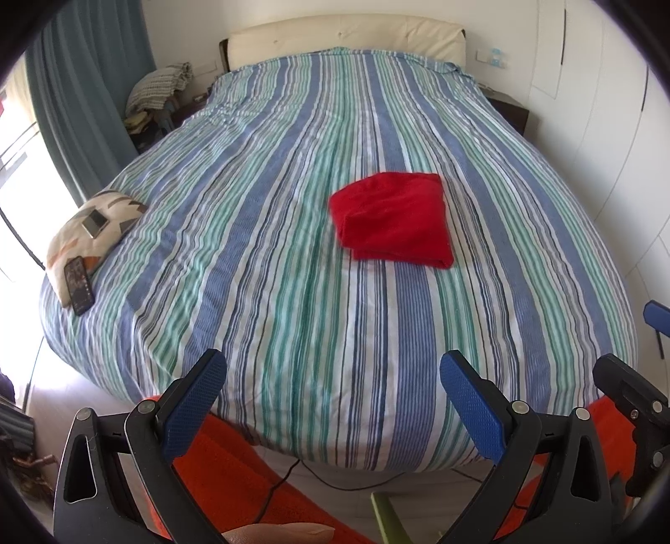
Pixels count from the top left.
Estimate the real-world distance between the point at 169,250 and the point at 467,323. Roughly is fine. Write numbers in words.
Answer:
Six hundred millimetres
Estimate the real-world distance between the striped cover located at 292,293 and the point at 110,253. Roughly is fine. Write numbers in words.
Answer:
Five hundred fifty-nine millimetres
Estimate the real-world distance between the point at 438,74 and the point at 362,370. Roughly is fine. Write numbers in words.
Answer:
One thousand six hundred seventy-three millimetres
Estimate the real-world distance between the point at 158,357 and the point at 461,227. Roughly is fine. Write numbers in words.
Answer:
Five hundred eighty-nine millimetres
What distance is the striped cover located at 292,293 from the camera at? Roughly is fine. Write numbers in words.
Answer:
Four hundred one millimetres
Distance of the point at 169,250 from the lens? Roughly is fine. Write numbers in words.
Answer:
Four hundred ninety-seven millimetres
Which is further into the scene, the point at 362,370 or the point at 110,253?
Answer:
The point at 110,253
